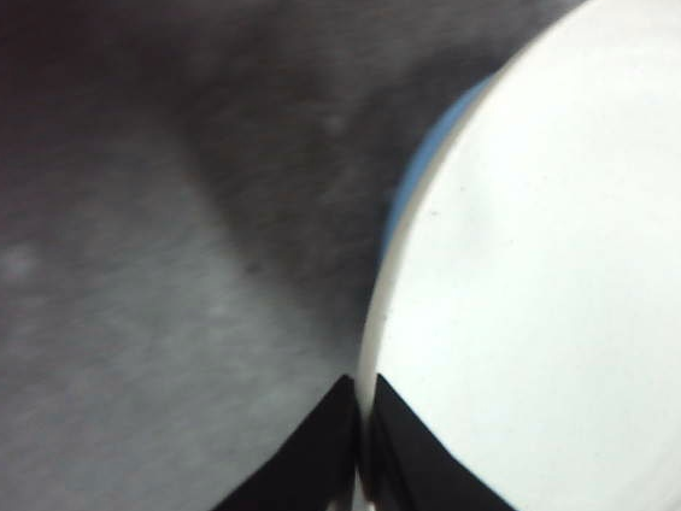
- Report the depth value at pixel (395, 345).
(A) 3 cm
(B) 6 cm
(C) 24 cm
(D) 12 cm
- D
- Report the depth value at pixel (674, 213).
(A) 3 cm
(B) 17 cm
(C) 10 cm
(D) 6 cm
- B
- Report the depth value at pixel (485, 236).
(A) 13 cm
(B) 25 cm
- A
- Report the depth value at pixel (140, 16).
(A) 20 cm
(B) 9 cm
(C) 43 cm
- A
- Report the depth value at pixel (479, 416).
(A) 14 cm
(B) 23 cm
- A
